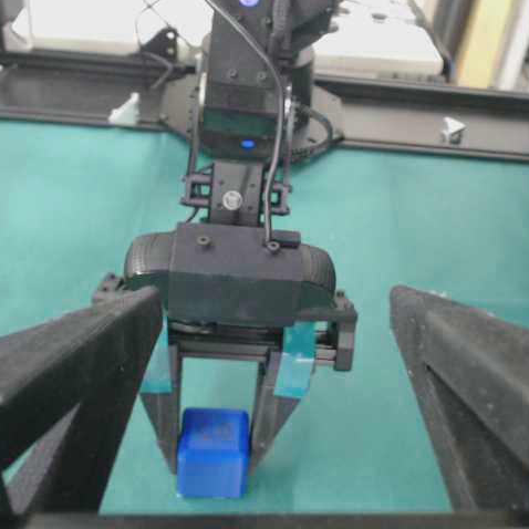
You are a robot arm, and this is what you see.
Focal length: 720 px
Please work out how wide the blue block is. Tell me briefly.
Roughly 3.9 centimetres.
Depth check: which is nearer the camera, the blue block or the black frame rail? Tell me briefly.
The blue block, by the look of it.
